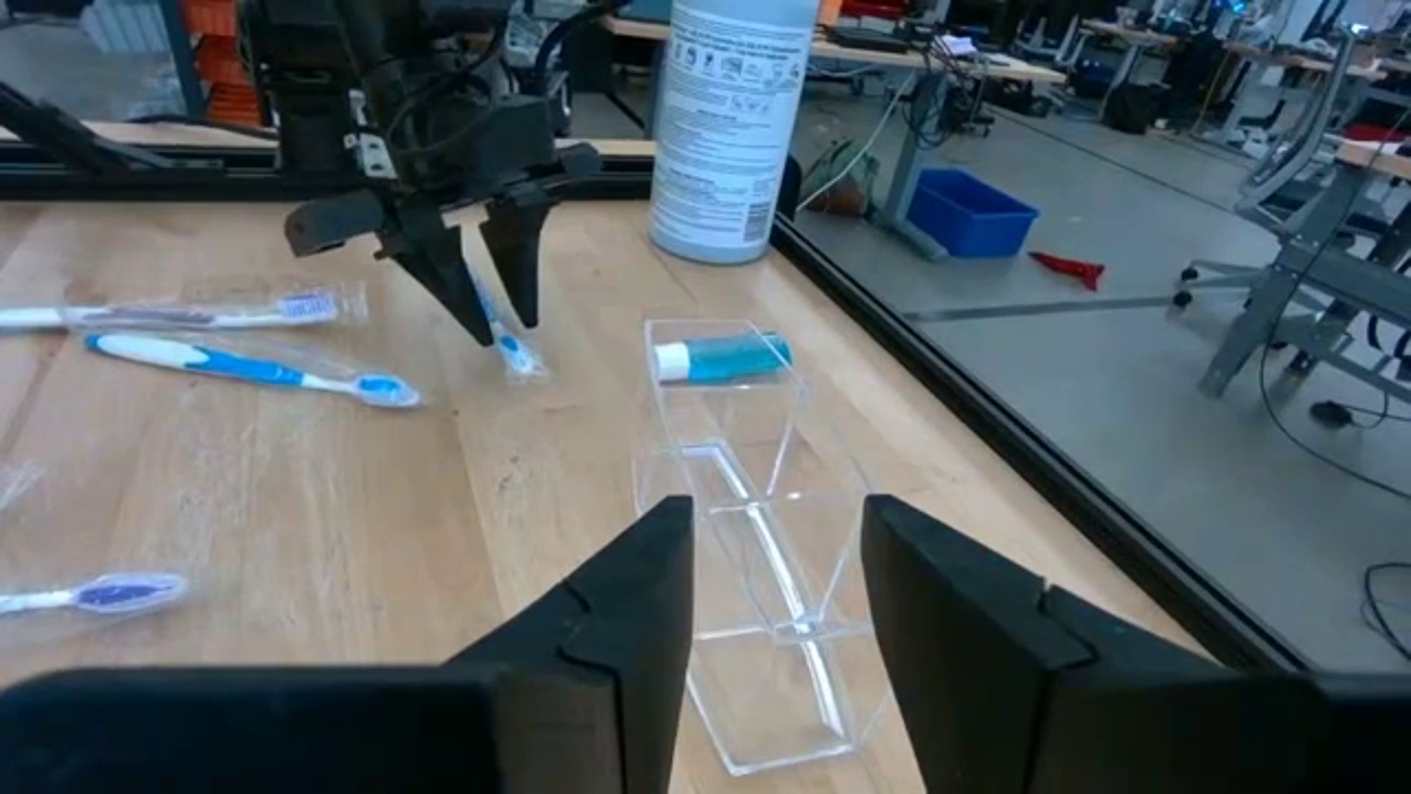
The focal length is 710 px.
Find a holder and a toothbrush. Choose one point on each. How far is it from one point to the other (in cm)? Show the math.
Holder: at (737, 444), depth ≈ 39.8 cm
Toothbrush: at (375, 387), depth ≈ 37.6 cm
Gap in the image plane ≈ 19.5 cm
Depth gap = 39.8 − 37.6 = 2.2 cm
Straight-line distance = √(gap in the image plane² + depth gap²) = √(19.5² + 2.2²) = 19.6 cm
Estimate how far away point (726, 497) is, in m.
0.36
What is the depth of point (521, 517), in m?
0.33
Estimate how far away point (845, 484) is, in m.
0.39
